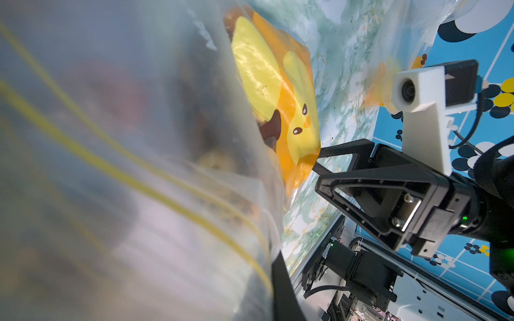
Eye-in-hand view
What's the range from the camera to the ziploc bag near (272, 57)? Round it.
The ziploc bag near (272, 57) sits about 10 centimeters away.
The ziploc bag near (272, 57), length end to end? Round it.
I'd guess 12 centimeters.
